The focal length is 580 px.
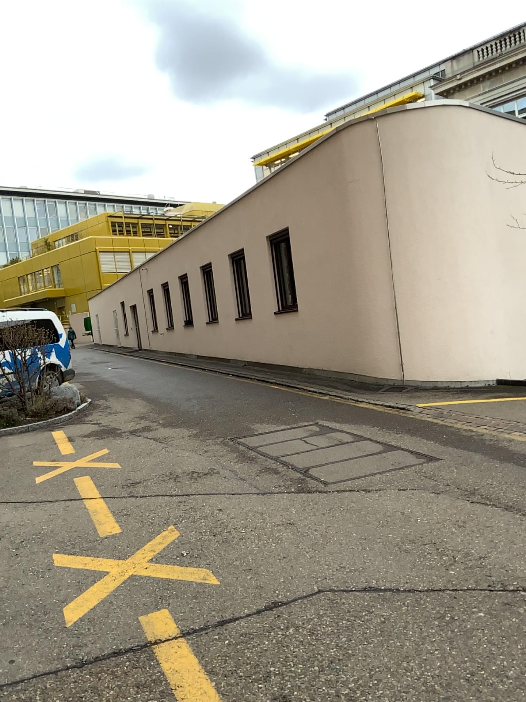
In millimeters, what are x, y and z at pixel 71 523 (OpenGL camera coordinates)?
(-1364, -1290, -4164)

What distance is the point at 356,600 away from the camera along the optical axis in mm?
2805

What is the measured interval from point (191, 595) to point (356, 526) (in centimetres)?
122

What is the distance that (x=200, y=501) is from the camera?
445 cm

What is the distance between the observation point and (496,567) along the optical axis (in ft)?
9.96

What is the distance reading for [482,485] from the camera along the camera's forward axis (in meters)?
4.29

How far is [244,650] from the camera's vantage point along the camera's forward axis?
2477 mm

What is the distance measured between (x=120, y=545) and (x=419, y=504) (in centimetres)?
203

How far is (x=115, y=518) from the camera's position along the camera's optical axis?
422cm

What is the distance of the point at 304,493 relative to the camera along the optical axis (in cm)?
448

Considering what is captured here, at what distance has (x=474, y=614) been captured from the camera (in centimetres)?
262

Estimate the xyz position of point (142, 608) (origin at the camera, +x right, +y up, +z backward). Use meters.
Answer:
(-0.60, -1.33, -2.91)

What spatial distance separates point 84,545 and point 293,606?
5.41ft

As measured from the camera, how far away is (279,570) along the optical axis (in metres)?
3.21

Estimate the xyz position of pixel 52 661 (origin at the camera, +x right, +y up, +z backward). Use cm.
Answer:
(-90, -137, -251)
